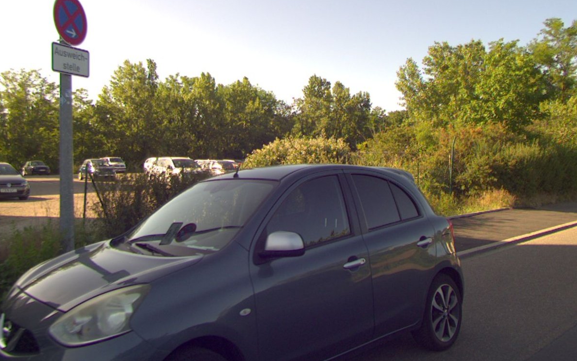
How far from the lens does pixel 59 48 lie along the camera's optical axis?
518 cm

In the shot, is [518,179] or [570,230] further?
[518,179]

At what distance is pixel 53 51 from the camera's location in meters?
5.11

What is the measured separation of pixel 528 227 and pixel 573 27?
32780 mm

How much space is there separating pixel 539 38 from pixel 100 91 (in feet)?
198

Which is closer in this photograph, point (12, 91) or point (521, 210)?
point (521, 210)

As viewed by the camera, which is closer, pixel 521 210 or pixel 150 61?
pixel 521 210

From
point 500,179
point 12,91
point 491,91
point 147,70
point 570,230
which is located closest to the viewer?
point 570,230

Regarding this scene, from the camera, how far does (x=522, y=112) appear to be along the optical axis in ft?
61.8

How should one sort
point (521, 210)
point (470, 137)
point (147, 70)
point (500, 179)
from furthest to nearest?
point (147, 70)
point (470, 137)
point (500, 179)
point (521, 210)

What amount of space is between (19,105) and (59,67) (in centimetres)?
6620

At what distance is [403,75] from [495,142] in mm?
20269

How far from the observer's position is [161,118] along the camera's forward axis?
76285 millimetres

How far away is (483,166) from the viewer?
1544 centimetres

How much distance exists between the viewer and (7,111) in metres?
62.0

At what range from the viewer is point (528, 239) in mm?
9898

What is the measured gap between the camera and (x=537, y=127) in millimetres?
19742

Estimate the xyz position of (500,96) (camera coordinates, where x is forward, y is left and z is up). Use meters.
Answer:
(18.78, -8.00, 3.11)

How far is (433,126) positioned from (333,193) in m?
27.4

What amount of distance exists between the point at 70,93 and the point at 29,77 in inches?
250

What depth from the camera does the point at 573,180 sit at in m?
18.5

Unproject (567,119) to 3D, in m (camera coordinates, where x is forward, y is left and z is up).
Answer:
(21.25, -11.76, 2.56)

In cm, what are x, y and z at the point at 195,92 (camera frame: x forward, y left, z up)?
(7786, 1562, 1418)
